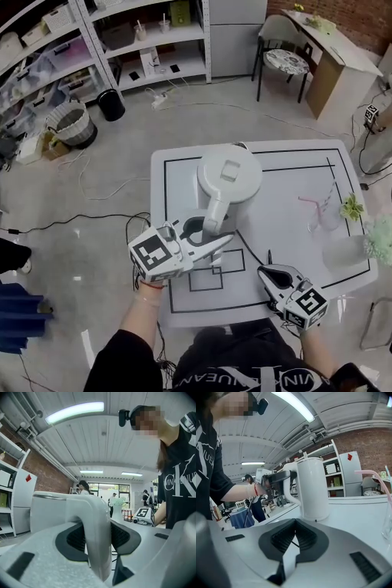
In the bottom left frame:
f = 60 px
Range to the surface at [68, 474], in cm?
307.5
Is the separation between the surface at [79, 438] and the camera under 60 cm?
No.
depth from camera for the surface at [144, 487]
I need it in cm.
407.6
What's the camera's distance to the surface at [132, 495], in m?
3.743
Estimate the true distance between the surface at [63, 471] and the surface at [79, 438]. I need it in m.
1.919
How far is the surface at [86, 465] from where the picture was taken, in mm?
2584
